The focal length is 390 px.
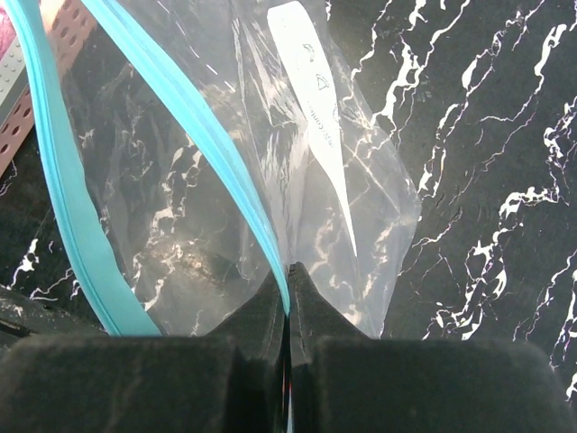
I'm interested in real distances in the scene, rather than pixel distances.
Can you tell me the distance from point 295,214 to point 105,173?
0.503 feet

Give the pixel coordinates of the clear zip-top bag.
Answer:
(206, 216)

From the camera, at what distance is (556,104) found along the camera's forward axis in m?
0.359

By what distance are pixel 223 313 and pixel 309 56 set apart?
0.737ft

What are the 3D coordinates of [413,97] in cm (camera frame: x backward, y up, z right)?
(-33.6, 10.2, 10.8)

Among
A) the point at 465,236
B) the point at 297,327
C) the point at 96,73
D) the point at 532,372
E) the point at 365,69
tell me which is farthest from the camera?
the point at 465,236

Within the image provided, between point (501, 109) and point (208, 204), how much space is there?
0.899ft

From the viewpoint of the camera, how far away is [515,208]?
36.3cm

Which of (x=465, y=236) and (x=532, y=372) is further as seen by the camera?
(x=465, y=236)

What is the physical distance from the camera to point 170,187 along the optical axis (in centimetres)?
31.2

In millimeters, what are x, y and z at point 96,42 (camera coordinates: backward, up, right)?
(-291, 129, -142)

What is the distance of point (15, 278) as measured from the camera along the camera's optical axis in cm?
30.0

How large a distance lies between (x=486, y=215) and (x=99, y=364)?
0.382 metres

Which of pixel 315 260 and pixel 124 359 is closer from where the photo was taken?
pixel 124 359

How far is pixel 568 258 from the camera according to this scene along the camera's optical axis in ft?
1.237

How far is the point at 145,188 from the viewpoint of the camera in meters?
0.309

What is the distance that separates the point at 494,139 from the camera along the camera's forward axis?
0.352 m

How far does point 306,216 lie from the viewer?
33.5 cm
